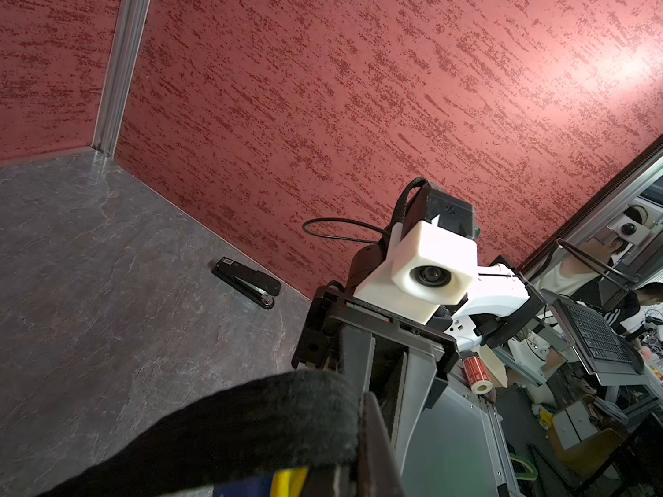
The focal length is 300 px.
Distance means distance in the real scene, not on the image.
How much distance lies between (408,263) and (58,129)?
859 millimetres

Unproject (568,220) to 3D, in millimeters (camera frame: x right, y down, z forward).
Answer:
(529, -59, 622)

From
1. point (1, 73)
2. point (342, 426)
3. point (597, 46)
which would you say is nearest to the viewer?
point (342, 426)

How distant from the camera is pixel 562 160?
57.6 centimetres

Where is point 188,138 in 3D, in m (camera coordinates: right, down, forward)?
(-0.344, -0.252, 0.744)

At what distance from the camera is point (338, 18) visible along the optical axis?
568 millimetres

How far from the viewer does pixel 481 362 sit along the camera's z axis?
0.94 m

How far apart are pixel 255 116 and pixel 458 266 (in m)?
0.67

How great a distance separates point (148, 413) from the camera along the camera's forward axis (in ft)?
1.46

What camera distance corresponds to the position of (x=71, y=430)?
394 mm

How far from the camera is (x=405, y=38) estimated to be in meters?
0.55

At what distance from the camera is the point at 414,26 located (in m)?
0.54

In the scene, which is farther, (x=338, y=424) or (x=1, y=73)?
(x=1, y=73)

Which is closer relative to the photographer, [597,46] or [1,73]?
[597,46]

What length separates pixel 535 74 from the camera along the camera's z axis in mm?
528

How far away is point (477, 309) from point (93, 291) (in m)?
0.60

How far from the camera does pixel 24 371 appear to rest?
0.41 m

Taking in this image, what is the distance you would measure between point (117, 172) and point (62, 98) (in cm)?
15.8

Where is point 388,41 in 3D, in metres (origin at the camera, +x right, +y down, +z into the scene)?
(0.113, -0.379, 0.563)

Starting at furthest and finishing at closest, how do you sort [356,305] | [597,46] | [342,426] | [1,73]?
[1,73] → [597,46] → [356,305] → [342,426]

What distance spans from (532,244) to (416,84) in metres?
0.43

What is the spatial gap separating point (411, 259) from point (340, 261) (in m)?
0.66

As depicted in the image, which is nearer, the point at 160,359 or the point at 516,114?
the point at 160,359
